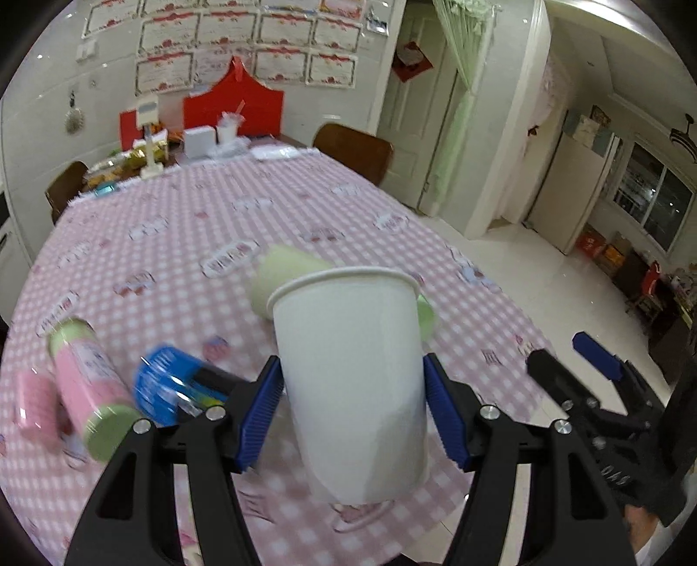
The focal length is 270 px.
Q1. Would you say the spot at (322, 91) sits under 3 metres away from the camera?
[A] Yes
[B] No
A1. A

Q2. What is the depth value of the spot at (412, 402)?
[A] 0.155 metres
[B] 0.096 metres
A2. B

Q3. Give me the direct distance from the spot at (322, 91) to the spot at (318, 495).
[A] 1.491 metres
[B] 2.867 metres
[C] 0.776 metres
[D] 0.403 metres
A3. A

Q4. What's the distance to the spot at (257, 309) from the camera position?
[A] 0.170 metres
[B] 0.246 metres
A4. B

